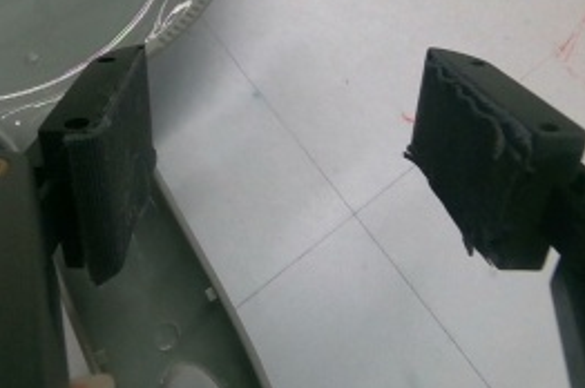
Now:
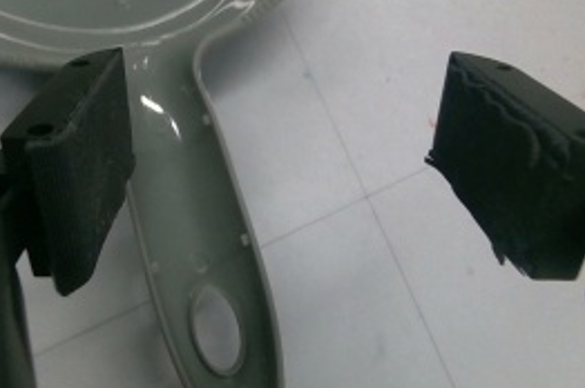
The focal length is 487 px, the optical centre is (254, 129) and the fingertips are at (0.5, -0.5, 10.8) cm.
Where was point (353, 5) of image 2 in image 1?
[291, 12]
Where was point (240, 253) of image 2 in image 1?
[209, 313]
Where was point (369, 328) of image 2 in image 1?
[396, 370]
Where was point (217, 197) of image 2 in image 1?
[174, 250]
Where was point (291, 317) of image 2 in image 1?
[299, 377]
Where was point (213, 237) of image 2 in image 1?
[175, 301]
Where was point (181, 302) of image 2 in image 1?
out of view
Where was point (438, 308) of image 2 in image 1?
[469, 326]
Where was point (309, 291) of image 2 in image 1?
[313, 340]
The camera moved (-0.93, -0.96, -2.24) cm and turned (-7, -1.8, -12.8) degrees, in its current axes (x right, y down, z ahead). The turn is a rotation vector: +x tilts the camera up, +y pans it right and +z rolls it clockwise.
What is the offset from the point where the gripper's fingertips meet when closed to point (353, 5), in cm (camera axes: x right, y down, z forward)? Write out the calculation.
Same point in image 1: (291, 12)
Lens distortion: small
Corrected for the turn = (291, 12) rotated by (7, 1.8, 12.8) degrees = (341, -40)
Shift in y = -40 - 5 = -45 px
Pixels from centre = -40 - 129 = -169 px
Depth = (focal length × move down - pixels from centre × move ahead) / shift = (487 × (-0.96) - (-169) × (-2.24)) / (-45) = (-467.52 - 378.56) / (-45) = -846.08 / (-45) = 18.8 cm
Right of the camera = (x - centre x) × depth / focal length = (353 - 254) × 18.8 / 487 = 3.8 cm
Down from the camera = (y - centre y) × depth / focal length = (5 - 129) × 18.8 / 487 = -4.8 cm
From the fingertips = (right, down, depth) - fingertips = (3.8, -4.8, 18.8) - (0.5, -0.5, 10.8) = (3.3, -4.3, 8.0) cm
Would the fingertips close on that exact spot? no
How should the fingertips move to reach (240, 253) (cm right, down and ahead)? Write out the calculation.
Same point in image 1: (209, 313)
Lens distortion: small
Corrected for the turn = (209, 313) rotated by (7, 1.8, 12.8) degrees = (194, 236)
Shift in x = 194 - 240 = -46 px
Pixels from centre = 194 - 254 = -60 px
Depth = (focal length × move right - pixels from centre × move ahead) / shift = (487 × (-0.93) - (-60) × (-2.24)) / (-46) = (-452.91 - 134.4) / (-46) = -587.31 / (-46) = 12.8 cm
Right of the camera = (x - centre x) × depth / focal length = (240 - 254) × 12.8 / 487 = -0.4 cm
Down from the camera = (y - centre y) × depth / focal length = (253 - 129) × 12.8 / 487 = 3.3 cm
From the fingertips = (right, down, depth) - fingertips = (-0.4, 3.3, 12.8) - (0.5, -0.5, 10.8) = (-0.9, 3.8, 2.0) cm
Would the fingertips close on that exact spot? no
